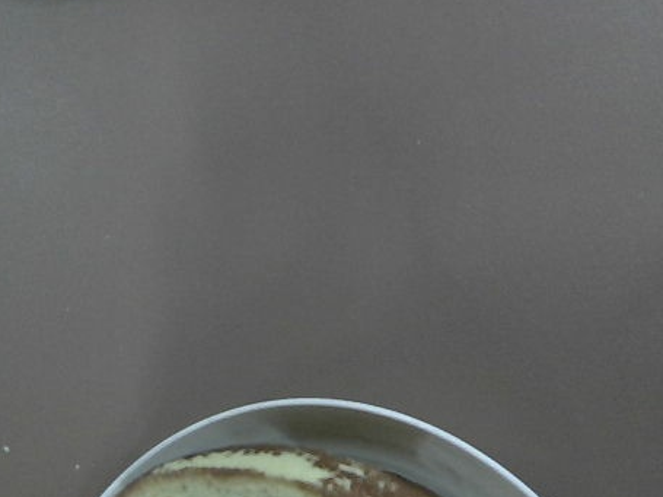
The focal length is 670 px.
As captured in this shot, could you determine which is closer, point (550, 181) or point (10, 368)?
point (550, 181)

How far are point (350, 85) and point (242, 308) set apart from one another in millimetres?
94

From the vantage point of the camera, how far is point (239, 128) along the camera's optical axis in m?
0.271

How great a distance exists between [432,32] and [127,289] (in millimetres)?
155

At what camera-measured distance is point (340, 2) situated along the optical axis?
0.875ft

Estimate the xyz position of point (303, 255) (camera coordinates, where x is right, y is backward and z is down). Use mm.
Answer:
(-10, -250, 3)

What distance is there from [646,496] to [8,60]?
0.317m

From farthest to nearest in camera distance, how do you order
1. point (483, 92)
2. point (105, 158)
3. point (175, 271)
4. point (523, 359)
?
point (105, 158)
point (175, 271)
point (483, 92)
point (523, 359)

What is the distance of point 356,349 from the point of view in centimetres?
23.6

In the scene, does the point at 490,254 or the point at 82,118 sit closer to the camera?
the point at 490,254

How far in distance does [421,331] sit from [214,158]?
10.9 cm

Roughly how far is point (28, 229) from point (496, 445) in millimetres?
214

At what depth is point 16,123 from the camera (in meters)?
0.311

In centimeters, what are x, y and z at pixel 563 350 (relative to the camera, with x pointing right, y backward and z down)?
(7.4, -21.3, 3.3)

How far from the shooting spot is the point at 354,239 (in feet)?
0.803

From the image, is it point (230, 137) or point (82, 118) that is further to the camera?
point (82, 118)

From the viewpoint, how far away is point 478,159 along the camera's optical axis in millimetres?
235

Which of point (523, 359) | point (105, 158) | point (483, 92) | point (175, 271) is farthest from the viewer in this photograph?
point (105, 158)

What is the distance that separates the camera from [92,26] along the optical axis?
0.307m

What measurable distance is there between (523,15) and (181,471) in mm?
190

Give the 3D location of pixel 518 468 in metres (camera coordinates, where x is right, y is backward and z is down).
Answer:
(0.059, -0.210, 0.070)

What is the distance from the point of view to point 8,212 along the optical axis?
0.302 m

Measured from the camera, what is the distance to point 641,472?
0.197 metres
